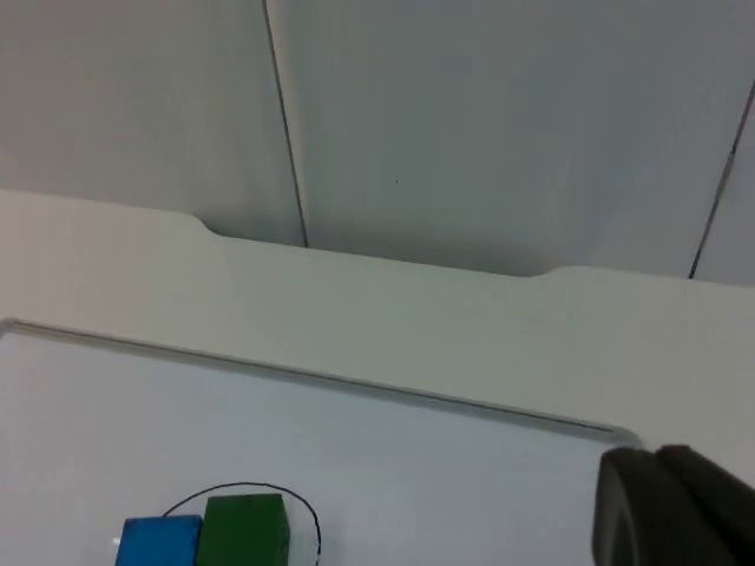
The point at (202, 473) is 0 cm above the table.
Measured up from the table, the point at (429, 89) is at 17 cm.
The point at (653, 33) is 24 cm above the table.
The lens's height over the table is 47 cm.
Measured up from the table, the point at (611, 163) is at 12 cm.
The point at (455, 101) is 16 cm above the table.
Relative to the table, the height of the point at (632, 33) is 23 cm.
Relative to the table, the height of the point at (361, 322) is 0 cm.
